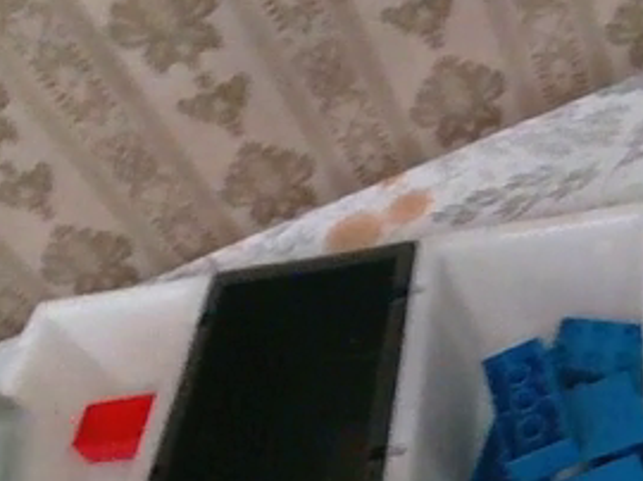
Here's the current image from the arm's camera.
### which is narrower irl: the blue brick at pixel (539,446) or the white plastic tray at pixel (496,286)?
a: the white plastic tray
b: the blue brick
b

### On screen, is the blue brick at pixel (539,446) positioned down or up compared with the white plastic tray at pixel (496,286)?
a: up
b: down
b

